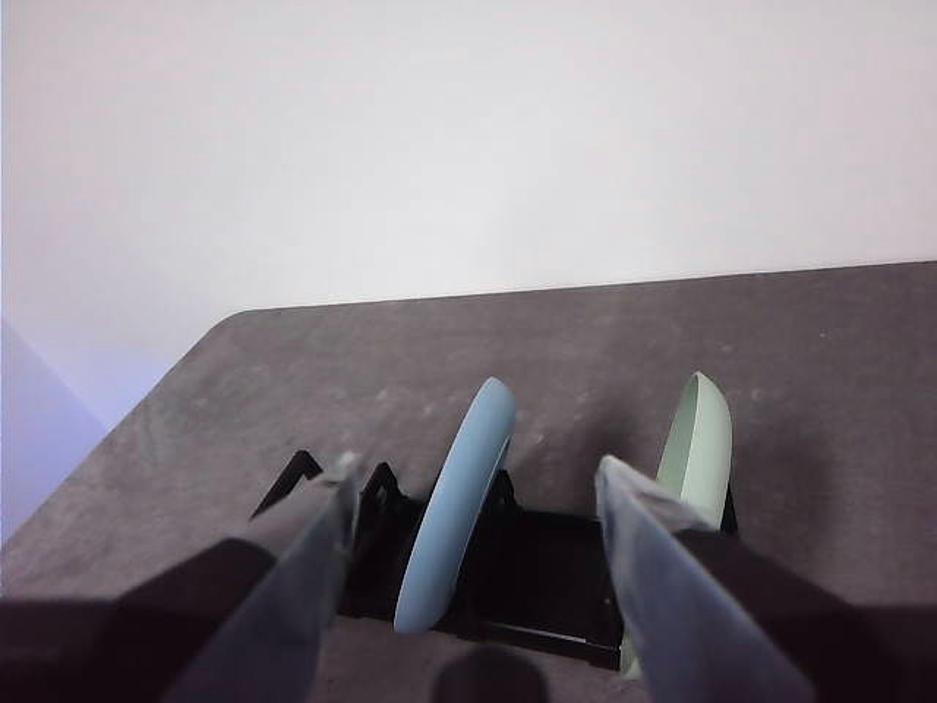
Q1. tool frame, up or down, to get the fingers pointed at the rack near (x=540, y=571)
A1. down

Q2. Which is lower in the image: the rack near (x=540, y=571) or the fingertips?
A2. the rack near (x=540, y=571)

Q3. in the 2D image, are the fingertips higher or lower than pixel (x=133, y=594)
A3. higher

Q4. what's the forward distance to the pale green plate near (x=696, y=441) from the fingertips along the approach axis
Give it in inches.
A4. 7.8

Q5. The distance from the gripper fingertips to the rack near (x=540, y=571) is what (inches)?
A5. 17.2

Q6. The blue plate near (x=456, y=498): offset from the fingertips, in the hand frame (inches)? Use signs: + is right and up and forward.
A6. [-0.6, -6.4, 9.1]

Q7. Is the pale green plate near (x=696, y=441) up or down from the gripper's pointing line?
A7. down

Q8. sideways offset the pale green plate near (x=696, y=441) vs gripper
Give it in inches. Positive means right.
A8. 4.6

